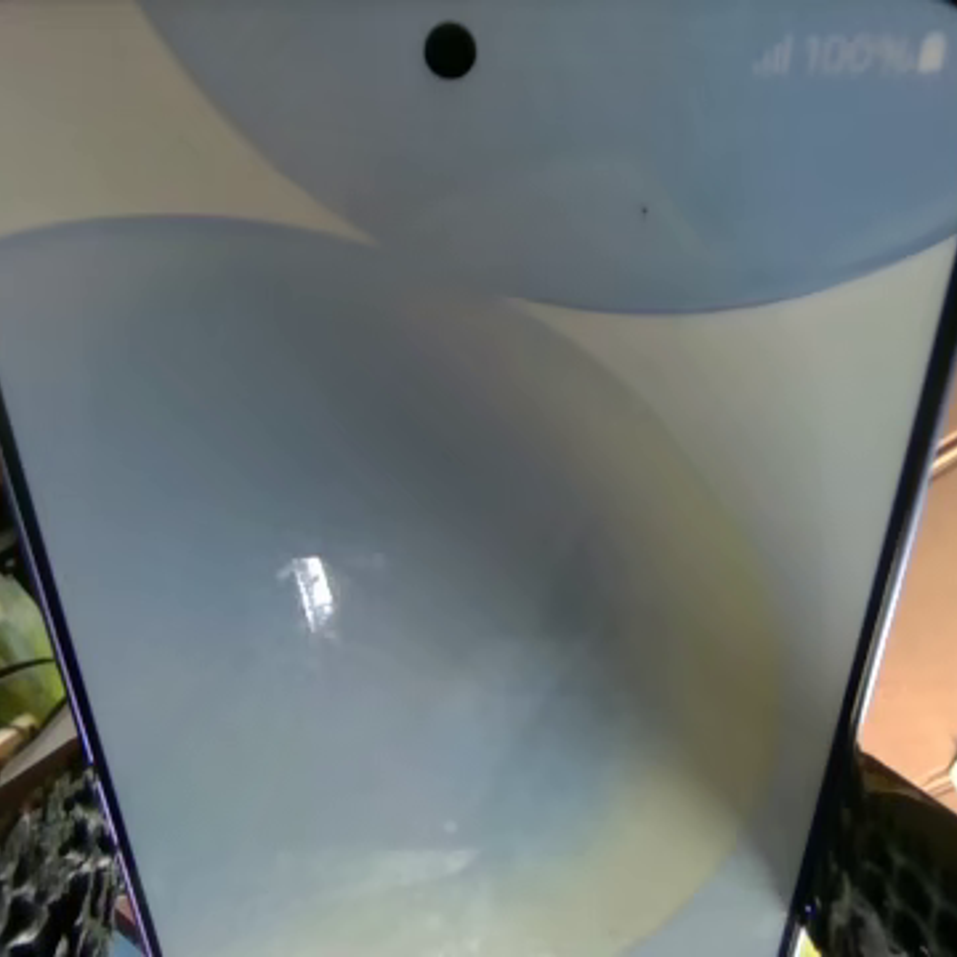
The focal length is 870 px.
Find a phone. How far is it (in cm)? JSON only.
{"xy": [461, 288], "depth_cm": 6.2}
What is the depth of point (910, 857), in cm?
7.3
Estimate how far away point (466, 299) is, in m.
0.062
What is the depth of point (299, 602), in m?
0.074
